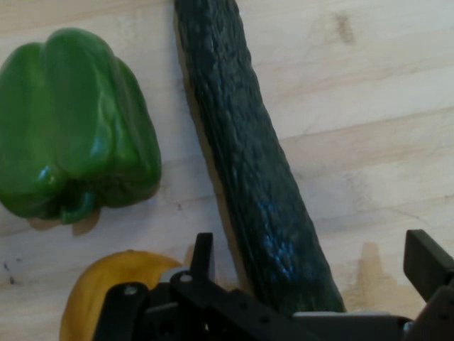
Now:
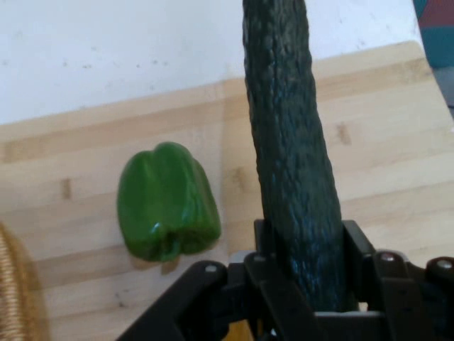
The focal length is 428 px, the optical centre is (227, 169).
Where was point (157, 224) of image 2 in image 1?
[46, 168]
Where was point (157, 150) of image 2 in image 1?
[51, 40]
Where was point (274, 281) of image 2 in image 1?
on the gripper
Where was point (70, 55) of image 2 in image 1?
out of view
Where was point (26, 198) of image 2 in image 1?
out of view
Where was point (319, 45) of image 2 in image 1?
out of view
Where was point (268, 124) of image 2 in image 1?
moved
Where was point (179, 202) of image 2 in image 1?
[86, 129]
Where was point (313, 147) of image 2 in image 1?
moved
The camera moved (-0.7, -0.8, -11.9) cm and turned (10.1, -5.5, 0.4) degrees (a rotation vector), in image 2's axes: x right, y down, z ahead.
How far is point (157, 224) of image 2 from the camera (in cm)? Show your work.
In image 1: (46, 168)
Lens distortion: small
With the camera's turn undone = (46, 168) rotated by (-10.1, 5.5, -0.4) degrees = (91, 244)
Disparity in x = 91 - 157 = -66 px
Pixels from centre = 91 - 227 = -136 px
Depth = (focal length × move right - pixels from centre × move ahead) / disparity = (428 × (-0.7) - (-136) × (-11.9)) / (-66) = (-299.6 - 1618.4) / (-66) = -1918 / (-66) = 29.1 cm
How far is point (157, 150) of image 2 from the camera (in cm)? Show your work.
In image 1: (51, 40)
Lens distortion: small
With the camera's turn undone = (51, 40) rotated by (-10.1, 5.5, -0.4) degrees = (102, 123)
Disparity in x = 102 - 157 = -55 px
Pixels from centre = 102 - 227 = -125 px
Depth = (focal length × move right - pixels from centre × move ahead) / disparity = (428 × (-0.7) - (-125) × (-11.9)) / (-55) = (-299.6 - 1487.5) / (-55) = -1787.1 / (-55) = 32.5 cm
